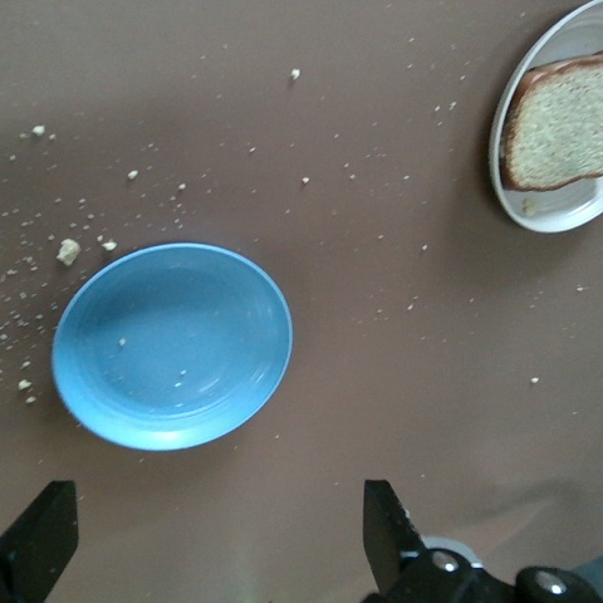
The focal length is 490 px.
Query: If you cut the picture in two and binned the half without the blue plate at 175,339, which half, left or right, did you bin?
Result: Right.
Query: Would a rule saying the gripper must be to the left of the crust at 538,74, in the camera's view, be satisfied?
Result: Yes.
